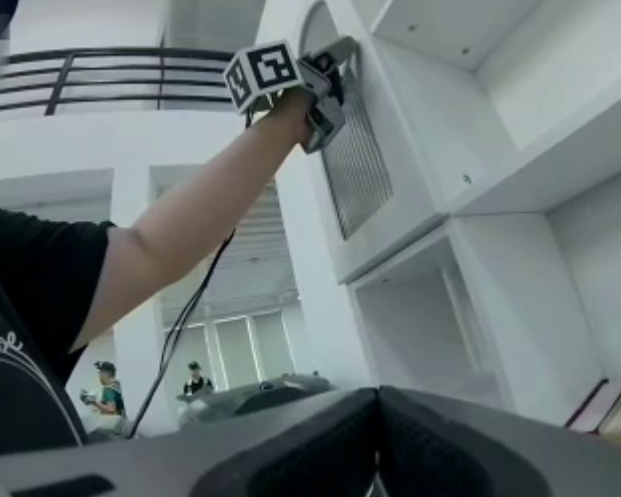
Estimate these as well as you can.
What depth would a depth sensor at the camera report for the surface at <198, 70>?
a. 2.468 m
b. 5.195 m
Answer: a
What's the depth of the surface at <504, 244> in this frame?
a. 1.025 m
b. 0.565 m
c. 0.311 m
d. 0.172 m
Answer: c
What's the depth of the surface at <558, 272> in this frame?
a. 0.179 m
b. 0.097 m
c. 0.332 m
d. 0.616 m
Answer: c
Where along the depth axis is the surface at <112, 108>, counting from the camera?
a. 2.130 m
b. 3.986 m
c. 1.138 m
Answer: a
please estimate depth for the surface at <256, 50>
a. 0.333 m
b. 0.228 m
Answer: a
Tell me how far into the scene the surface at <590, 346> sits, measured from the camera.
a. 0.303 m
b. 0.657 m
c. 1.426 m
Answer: a
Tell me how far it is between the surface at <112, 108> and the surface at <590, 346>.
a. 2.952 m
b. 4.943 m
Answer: a
